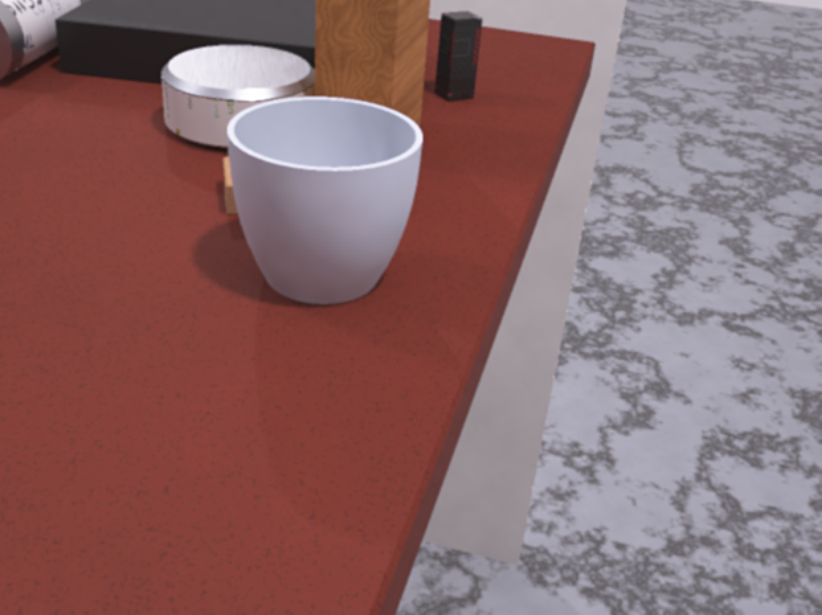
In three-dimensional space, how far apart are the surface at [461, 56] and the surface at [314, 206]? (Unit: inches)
10.8
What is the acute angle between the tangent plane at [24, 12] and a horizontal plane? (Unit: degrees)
60
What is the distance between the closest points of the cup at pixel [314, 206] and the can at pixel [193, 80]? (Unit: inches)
3.7
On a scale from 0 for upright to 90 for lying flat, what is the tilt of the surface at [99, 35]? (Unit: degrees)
0
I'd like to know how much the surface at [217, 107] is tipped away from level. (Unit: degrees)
90
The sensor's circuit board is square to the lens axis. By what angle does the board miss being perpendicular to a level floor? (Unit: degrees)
32
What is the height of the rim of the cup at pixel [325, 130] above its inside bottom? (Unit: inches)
2.3
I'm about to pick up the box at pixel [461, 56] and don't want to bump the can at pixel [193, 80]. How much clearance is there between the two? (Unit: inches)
3.7
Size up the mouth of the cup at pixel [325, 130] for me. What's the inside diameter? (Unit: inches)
2.8
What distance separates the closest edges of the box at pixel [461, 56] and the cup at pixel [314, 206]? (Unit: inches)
7.7
